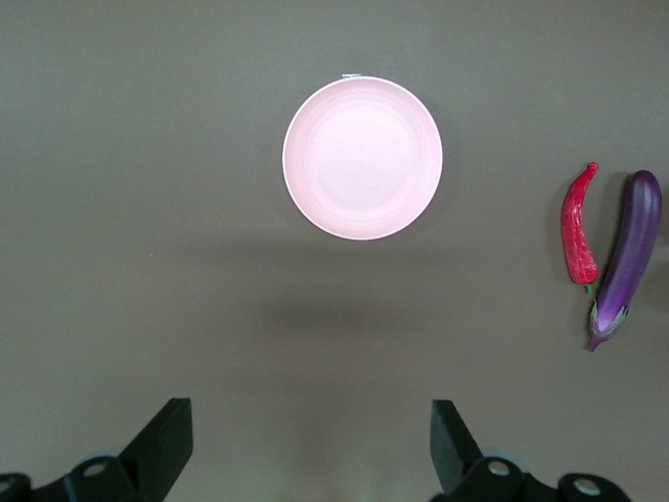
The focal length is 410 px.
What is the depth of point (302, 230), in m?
0.542
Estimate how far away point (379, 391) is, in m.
0.595
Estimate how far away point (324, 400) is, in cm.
59.9
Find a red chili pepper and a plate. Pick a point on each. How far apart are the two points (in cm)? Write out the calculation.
Red chili pepper: at (581, 264), depth ~ 53.6 cm
Plate: at (363, 156), depth ~ 51.1 cm
Difference across the image ~ 32.3 cm
Depth difference = 53.6 - 51.1 = 2.5 cm
Distance = sqrt(difference across the image**2 + depth difference**2) = sqrt(32.3**2 + 2.5**2) = 32.4 cm
